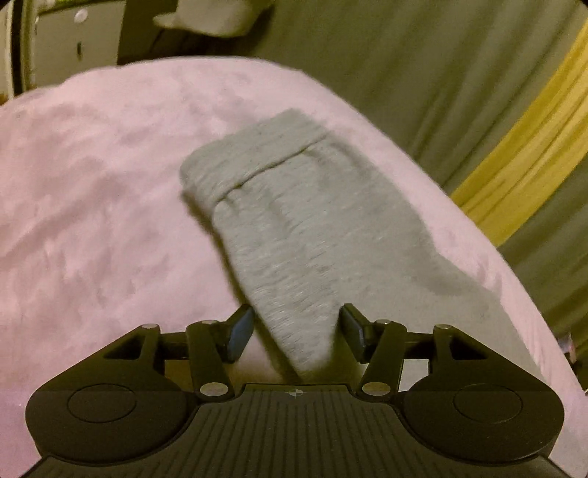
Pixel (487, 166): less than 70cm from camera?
no
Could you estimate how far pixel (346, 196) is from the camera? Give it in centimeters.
23.3cm.
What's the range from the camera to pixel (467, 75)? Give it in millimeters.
I'd say 770mm.
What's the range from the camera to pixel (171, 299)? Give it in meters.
Pixel (171, 299) sits about 0.164m away.
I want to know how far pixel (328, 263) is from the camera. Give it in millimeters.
It's 197mm away.
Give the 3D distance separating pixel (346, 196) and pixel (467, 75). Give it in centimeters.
103.1cm or so.
